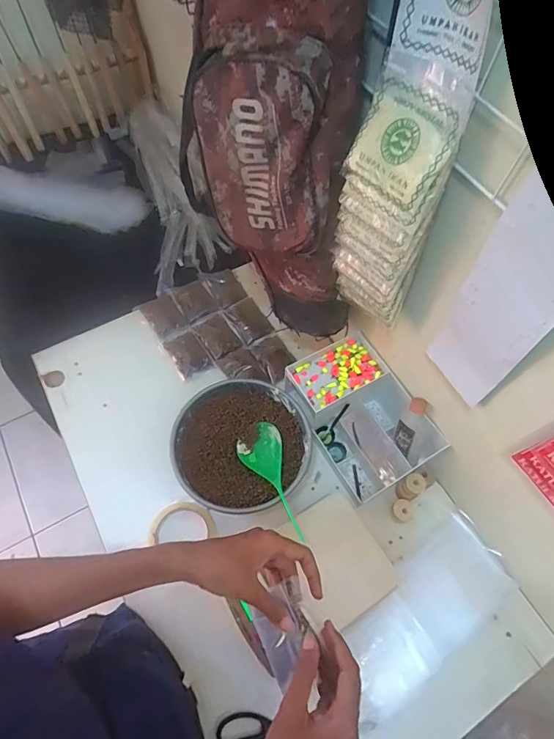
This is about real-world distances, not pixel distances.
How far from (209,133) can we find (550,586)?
2.425 ft

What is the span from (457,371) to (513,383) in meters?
0.07

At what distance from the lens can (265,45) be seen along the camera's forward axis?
0.39 m

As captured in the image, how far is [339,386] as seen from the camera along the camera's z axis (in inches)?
26.50

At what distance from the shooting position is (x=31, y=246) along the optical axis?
3.043ft

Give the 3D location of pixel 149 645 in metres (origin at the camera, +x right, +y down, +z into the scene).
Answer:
(-0.151, 0.327, 0.507)

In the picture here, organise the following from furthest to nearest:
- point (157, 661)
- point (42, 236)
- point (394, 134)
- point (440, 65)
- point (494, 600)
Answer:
point (42, 236)
point (494, 600)
point (157, 661)
point (394, 134)
point (440, 65)

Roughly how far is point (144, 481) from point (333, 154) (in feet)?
2.44

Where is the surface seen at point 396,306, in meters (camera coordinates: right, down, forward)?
(0.147, -0.077, 0.527)

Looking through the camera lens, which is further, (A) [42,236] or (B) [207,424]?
(A) [42,236]

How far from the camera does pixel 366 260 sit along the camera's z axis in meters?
0.49

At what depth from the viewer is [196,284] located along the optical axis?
2.769ft

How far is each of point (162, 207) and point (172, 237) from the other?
0.08m

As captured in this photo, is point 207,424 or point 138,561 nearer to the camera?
point 138,561

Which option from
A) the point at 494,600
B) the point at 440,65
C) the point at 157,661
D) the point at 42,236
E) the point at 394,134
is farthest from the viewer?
the point at 42,236

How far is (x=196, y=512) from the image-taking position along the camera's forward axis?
2.181 feet

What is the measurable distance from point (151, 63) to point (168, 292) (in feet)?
2.00

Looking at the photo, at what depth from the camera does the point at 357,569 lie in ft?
1.80

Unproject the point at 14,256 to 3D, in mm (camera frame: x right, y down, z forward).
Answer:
(-557, -239, 907)

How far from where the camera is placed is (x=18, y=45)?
100.4 centimetres

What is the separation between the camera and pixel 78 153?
1.02 m

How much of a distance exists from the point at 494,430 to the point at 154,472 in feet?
2.23

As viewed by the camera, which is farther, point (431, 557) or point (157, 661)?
point (431, 557)
